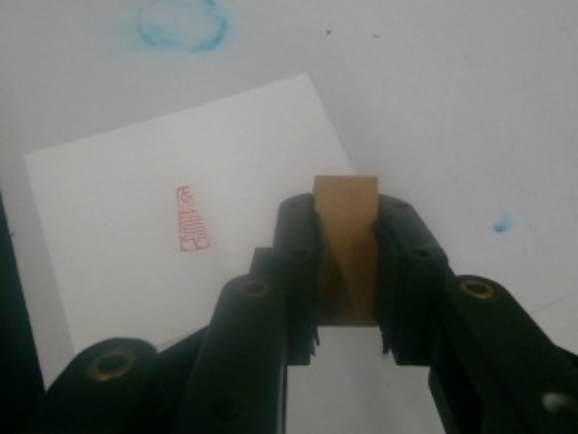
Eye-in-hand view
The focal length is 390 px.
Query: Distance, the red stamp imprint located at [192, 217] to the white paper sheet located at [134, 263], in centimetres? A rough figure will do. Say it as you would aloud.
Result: three centimetres
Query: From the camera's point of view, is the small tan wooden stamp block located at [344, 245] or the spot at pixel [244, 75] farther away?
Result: the spot at pixel [244, 75]
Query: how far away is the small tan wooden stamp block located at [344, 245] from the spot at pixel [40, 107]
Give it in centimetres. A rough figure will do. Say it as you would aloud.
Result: eighteen centimetres
